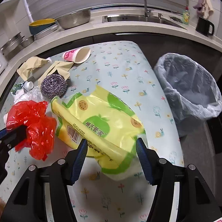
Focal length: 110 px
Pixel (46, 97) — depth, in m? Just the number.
0.259
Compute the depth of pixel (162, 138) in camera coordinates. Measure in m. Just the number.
0.173
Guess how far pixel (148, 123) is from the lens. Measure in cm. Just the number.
19.3
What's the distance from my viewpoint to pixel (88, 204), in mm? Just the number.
127
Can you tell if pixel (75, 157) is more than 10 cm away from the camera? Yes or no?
No
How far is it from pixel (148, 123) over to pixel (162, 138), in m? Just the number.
0.041
